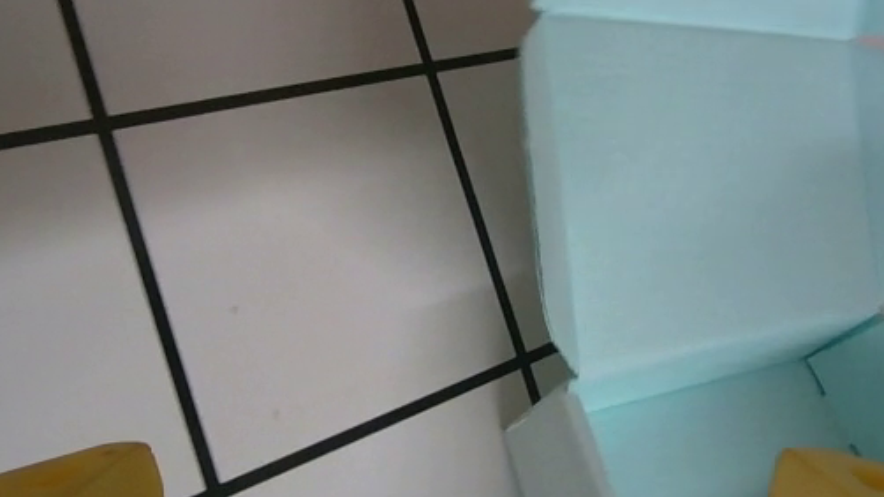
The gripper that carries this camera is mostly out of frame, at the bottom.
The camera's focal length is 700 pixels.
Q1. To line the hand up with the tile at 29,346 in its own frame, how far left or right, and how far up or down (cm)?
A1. Go 10.3 centimeters to the left and 2.7 centimeters down.

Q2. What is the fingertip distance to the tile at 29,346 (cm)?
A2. 12.5 centimeters away.

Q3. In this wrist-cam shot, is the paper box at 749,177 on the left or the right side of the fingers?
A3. Right, I think.

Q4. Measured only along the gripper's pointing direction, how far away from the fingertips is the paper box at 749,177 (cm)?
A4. The paper box at 749,177 is 14.0 centimeters ahead.

